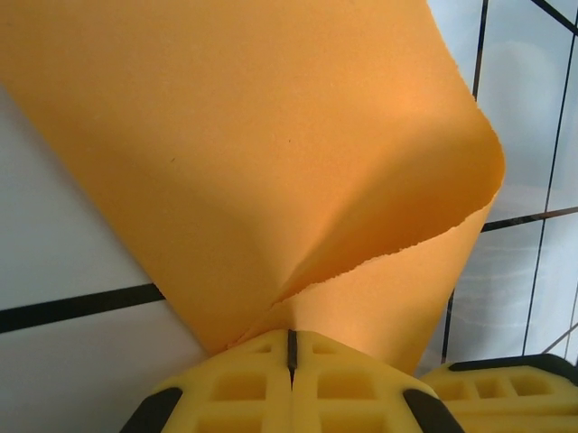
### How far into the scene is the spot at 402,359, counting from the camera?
approximately 12.3 cm

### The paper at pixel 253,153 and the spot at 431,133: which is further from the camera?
the spot at 431,133

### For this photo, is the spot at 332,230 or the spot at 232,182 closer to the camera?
the spot at 232,182

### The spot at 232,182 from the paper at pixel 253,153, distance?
approximately 0.8 cm

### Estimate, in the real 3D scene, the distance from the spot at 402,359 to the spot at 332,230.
approximately 5.9 cm

